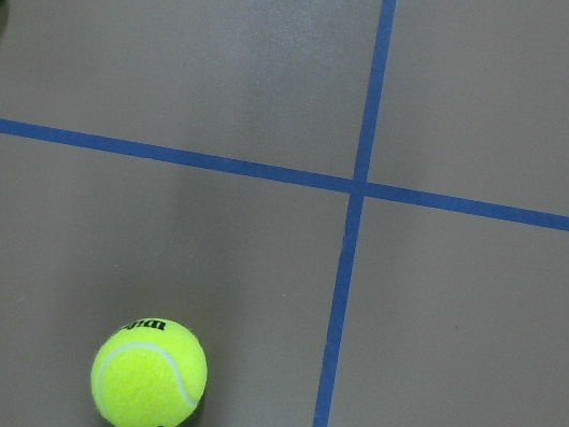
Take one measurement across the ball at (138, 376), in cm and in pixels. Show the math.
Actual size ≈ 6.7 cm
Endpoints: (90, 376), (207, 376)
Size in pixels = 207 - 90 = 117 px
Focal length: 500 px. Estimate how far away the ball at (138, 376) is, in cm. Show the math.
Distance from the camera = focal length × actual size / size in pixels = 500 × 6.7 / 117 = 28.6 cm
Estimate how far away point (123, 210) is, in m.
0.351
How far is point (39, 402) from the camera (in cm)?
34.0
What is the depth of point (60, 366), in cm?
34.2
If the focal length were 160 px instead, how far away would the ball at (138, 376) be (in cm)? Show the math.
Distance from the camera = focal length × actual size / size in pixels = 160 × 6.7 / 117 = 9.2 cm
